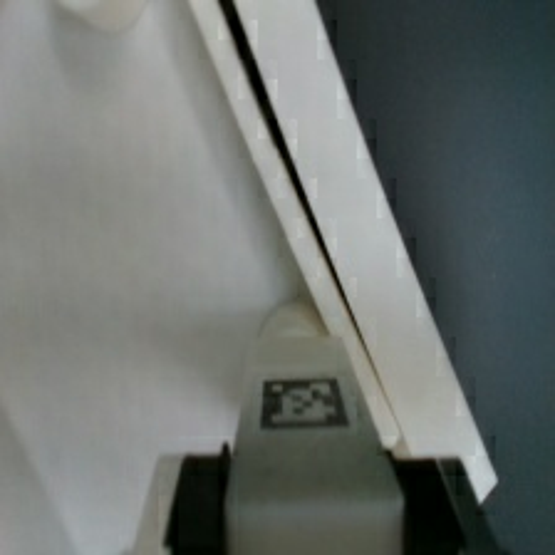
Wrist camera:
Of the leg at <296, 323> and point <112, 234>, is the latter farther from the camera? yes
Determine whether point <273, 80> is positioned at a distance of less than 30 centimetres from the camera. yes
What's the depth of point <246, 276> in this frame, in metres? 0.152 metres
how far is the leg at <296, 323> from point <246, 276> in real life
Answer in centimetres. 3.8 centimetres
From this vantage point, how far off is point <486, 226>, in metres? 0.148 metres
